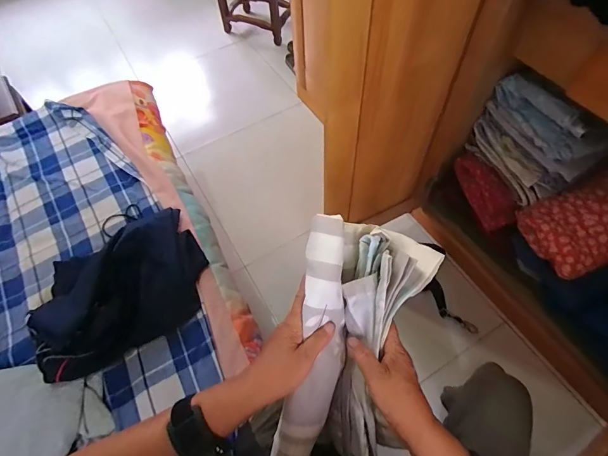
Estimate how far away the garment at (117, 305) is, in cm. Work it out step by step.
Edge pixels: (30, 333), (198, 243)
True size ≈ 35.4 cm
Size in pixels = √((198 - 30)² + (333 - 243)²) = 191 px
Focal length ≈ 360 px
Depth = focal length × true size / size in pixels = 360 × 35.4 / 191 = 66.7 cm
